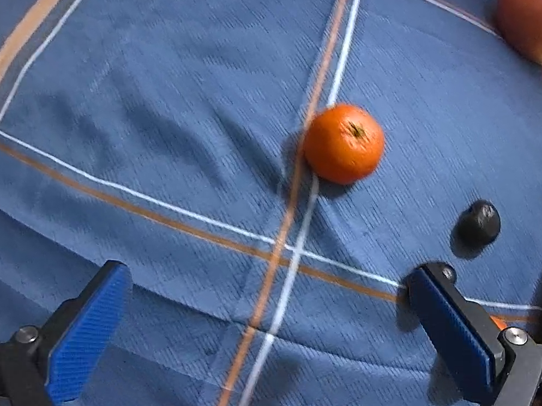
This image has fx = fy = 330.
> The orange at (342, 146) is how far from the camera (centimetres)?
15.2 centimetres.
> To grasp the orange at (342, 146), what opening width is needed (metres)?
0.038 metres.
